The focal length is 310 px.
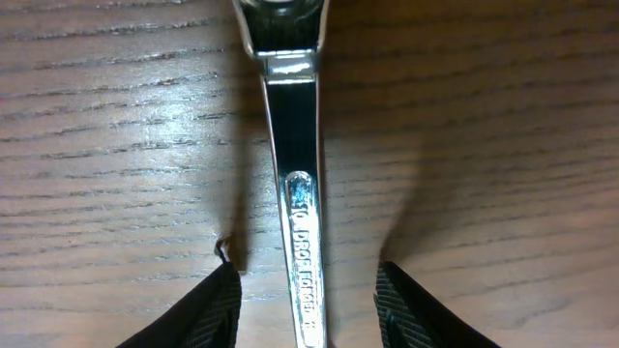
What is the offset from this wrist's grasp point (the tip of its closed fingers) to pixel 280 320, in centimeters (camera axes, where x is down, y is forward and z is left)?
(2.1, 2.3, 0.9)

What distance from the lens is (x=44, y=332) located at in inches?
4.79

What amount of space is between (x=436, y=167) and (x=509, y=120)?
0.060 feet

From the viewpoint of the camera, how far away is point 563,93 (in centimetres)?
6.5

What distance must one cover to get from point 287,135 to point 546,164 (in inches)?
2.50

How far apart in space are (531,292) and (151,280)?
0.129 meters

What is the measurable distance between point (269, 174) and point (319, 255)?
2.6 cm

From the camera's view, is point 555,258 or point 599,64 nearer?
point 599,64

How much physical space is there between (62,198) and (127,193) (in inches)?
0.70

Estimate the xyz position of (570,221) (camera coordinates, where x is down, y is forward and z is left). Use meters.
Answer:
(0.014, 0.087, -0.074)

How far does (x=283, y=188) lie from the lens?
0.073 meters

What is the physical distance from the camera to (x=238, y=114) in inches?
2.67

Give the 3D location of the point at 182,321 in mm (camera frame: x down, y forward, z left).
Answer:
(29, 60, 24)

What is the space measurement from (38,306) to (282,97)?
0.122m

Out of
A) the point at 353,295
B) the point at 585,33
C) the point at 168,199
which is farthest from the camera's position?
the point at 353,295

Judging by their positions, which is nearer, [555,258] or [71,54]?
[71,54]

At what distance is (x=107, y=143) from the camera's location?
72 mm

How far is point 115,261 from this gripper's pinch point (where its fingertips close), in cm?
6.0

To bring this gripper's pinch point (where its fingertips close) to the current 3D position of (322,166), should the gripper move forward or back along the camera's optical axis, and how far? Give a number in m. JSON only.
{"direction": "back", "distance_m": 0.019}

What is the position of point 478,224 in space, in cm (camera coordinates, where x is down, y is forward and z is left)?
(1.5, 8.8, -4.8)

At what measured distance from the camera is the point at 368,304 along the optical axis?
0.111 m

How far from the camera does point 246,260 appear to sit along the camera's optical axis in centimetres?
9.7

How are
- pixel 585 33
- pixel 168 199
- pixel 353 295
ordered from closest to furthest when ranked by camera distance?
pixel 585 33
pixel 168 199
pixel 353 295

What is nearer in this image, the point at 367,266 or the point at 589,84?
the point at 589,84

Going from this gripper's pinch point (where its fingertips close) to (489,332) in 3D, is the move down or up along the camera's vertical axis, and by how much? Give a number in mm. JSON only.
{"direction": "down", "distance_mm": 28}

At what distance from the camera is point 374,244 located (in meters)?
0.092

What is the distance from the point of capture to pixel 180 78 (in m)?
0.063
